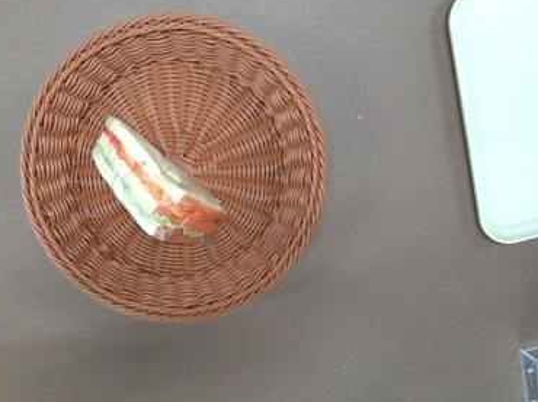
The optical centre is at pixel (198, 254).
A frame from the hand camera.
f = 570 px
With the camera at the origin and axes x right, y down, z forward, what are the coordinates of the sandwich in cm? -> -3.8, -6.2, 48.5
